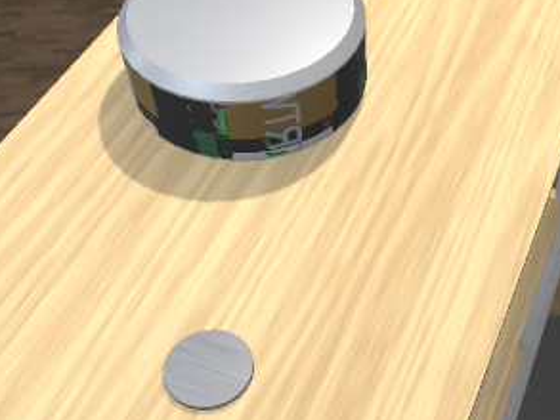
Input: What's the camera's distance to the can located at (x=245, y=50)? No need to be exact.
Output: 287 mm
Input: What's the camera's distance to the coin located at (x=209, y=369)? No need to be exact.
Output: 249 mm
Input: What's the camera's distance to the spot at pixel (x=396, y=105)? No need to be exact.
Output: 316 mm
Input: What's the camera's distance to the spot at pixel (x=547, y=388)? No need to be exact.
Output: 805 mm
